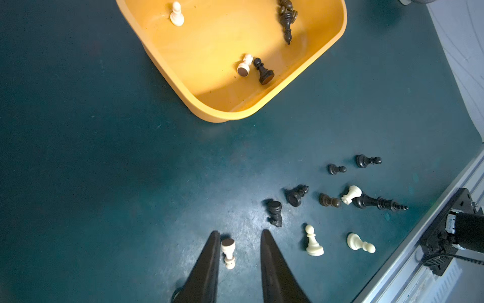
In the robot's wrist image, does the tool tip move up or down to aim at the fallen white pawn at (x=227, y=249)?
Down
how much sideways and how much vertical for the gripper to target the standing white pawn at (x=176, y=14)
7.3 centimeters to the left, then 12.8 centimeters up
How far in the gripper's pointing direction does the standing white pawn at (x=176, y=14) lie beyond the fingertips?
17.7 centimeters
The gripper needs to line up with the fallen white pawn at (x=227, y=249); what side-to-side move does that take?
1.3 centimeters to the left
